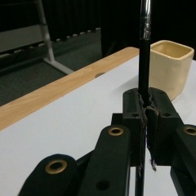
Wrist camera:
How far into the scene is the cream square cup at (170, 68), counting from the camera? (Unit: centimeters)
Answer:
33.1 centimeters
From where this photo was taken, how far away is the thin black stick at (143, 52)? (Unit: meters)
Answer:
0.096 meters
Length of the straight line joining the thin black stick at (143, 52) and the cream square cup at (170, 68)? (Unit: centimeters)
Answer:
26.4 centimeters
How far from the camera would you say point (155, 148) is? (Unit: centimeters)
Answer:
7.9 centimeters
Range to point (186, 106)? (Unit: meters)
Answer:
0.372 meters
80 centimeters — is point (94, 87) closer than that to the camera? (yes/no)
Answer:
yes
